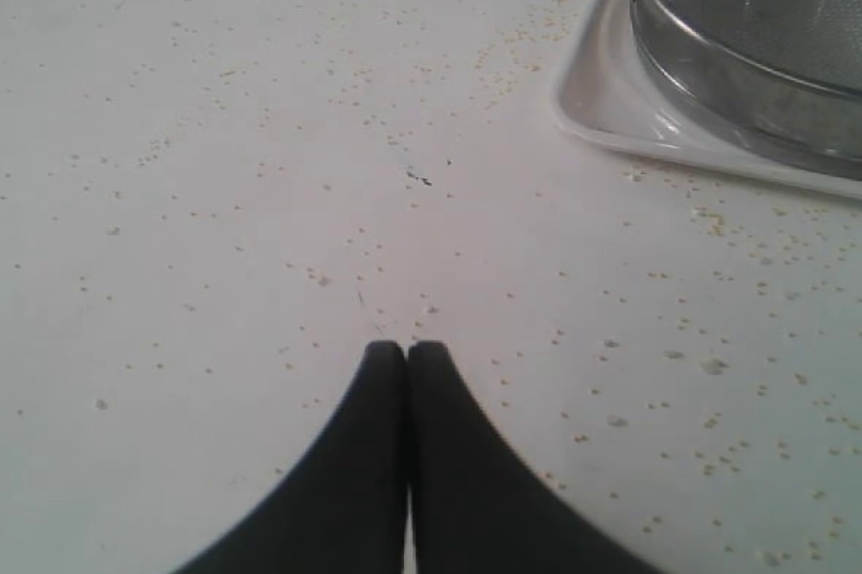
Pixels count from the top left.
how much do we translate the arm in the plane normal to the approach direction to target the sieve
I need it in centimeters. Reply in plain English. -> 17.6 centimeters to the right and 3.5 centimeters up.
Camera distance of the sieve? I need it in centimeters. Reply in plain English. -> Roughly 36.3 centimeters from the viewpoint.
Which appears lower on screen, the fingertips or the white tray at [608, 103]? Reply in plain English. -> In the picture, the fingertips appear lower than the white tray at [608, 103].
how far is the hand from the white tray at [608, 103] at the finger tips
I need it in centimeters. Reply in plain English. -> 25.8 centimeters, roughly.
